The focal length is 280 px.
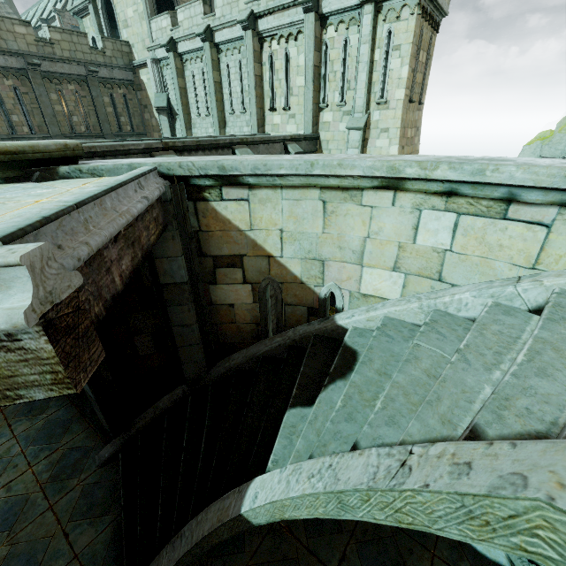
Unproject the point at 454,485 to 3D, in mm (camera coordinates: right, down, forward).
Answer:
(531, 630, 879)

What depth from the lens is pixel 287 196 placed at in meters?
3.65

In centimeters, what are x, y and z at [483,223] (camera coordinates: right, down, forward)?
(200, -60, 283)

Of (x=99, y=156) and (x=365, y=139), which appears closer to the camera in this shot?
(x=99, y=156)

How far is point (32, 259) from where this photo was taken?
43.1 inches

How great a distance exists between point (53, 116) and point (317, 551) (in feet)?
81.7

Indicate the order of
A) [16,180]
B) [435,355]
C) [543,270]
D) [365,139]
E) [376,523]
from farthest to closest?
[365,139] → [376,523] → [16,180] → [543,270] → [435,355]

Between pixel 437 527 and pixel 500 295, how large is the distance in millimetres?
2277

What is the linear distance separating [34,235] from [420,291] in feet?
11.9

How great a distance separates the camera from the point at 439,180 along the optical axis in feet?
9.31

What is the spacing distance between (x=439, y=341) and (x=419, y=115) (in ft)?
51.4

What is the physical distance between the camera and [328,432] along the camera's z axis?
2.11 m

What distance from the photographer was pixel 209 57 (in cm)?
1616

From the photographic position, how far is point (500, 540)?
0.77 metres

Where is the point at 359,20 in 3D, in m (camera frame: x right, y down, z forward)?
(3.16, -10.84, 11.70)

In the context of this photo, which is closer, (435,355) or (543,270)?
(435,355)

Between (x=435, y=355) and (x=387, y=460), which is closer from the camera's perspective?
(x=387, y=460)

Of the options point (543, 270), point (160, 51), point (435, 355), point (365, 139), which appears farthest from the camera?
point (160, 51)

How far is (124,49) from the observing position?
65.4ft

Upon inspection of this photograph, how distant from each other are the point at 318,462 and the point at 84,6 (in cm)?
3226

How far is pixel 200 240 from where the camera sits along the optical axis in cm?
401

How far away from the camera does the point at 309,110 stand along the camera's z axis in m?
13.9

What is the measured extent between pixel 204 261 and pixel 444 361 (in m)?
3.23
